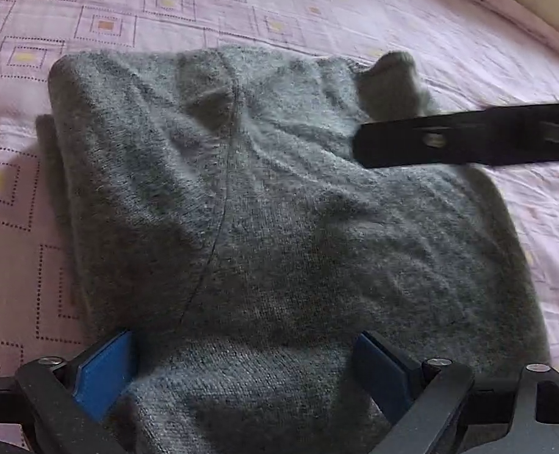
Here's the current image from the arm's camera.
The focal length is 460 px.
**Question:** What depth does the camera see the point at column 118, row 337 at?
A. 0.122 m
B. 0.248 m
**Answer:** A

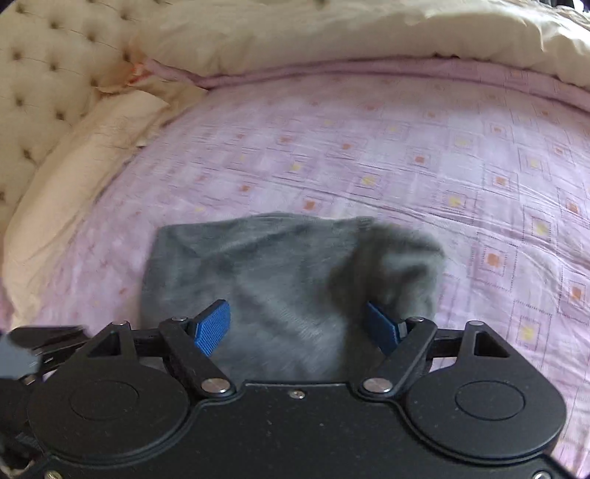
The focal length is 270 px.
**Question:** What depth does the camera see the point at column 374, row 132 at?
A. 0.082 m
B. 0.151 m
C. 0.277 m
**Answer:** C

